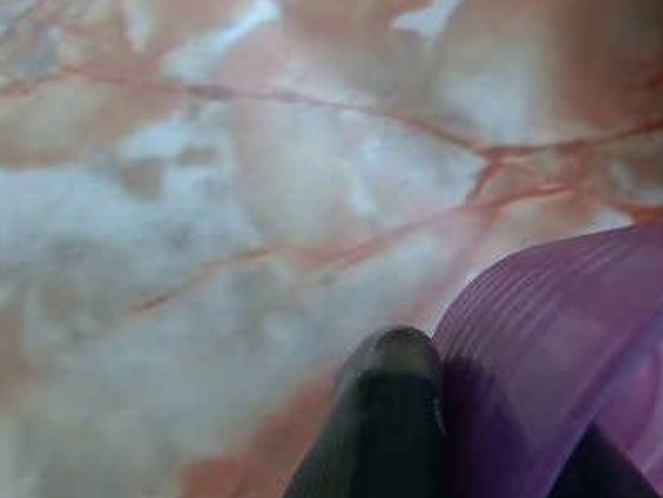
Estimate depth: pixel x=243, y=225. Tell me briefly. Estimated at 177 mm.
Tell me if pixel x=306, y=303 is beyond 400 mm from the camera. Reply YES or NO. NO
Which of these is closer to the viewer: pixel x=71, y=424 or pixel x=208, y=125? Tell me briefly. pixel x=71, y=424
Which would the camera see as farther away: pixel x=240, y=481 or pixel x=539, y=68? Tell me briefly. It's pixel x=539, y=68.
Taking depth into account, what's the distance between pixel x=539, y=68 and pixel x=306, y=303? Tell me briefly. ~90 mm
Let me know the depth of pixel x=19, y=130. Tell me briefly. I'd say 199 mm.
